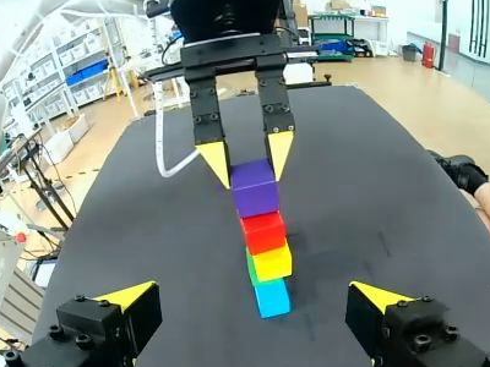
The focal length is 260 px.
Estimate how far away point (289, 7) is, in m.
2.008
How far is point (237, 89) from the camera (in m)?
2.938
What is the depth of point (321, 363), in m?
0.203
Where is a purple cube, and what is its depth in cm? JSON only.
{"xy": [252, 185], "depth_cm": 17.8}
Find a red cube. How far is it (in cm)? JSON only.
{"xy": [263, 229], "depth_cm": 18.7}
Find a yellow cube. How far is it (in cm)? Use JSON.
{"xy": [272, 264], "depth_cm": 20.3}
